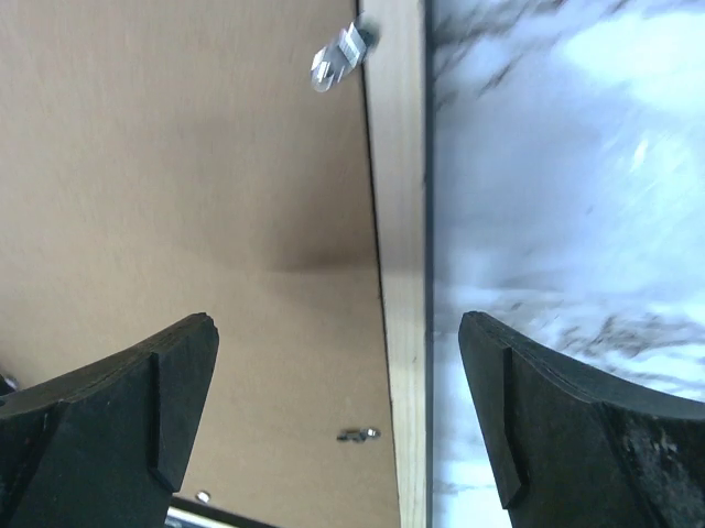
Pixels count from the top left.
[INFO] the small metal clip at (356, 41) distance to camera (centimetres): 12.6
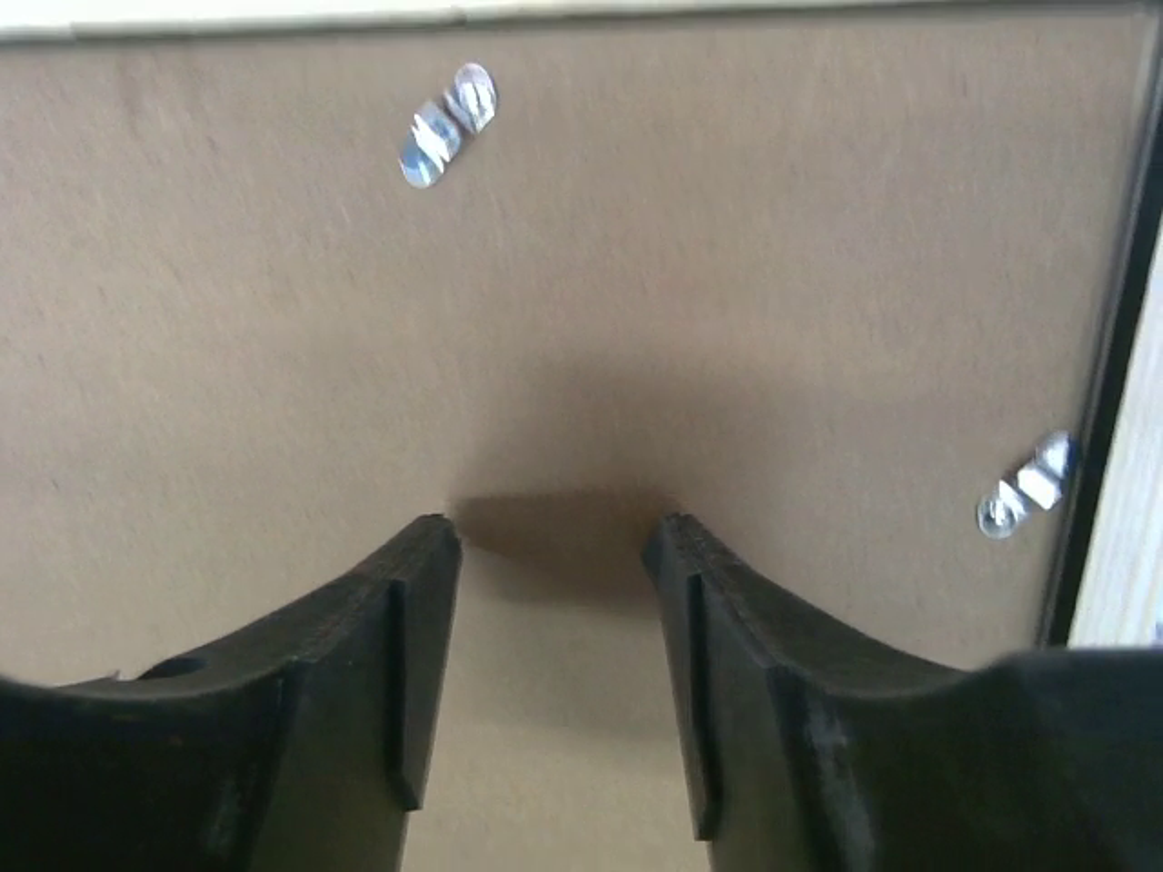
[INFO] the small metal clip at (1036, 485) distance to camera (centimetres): 14.9
